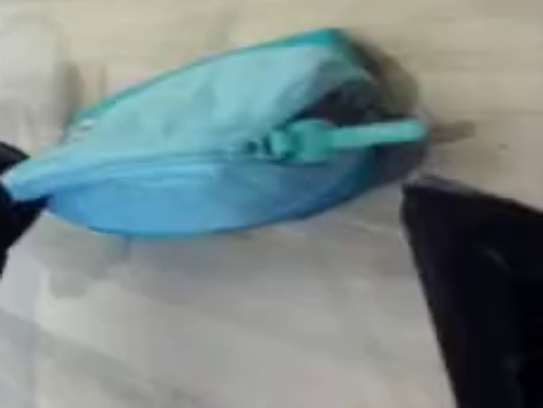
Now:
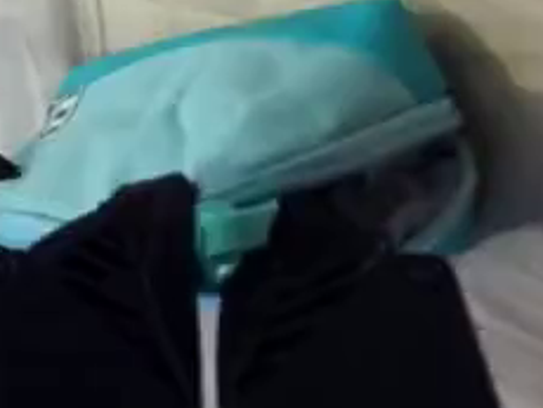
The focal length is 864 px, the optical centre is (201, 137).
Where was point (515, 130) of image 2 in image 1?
[399, 101]
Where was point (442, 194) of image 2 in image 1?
[360, 116]
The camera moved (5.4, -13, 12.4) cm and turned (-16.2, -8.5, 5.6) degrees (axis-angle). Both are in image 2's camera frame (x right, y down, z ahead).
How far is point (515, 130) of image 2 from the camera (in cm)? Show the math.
Match in image 1: (399, 101)
Lens distortion: small
Without the rotation = (399, 101) rotated by (16.2, 8.5, -5.6) degrees = (539, -190)
Parallax in y = -190 - 130 = -320 px
Pixels from centre = -190 - 137 = -327 px
Depth = (focal length * move down - pixels from centre * move ahead) / parallax = (864 * (-13) - (-327) * 12.4) / (-320) = (-11232 - (-4054.8)) / (-320) = -7177.2 / (-320) = 22.4 cm
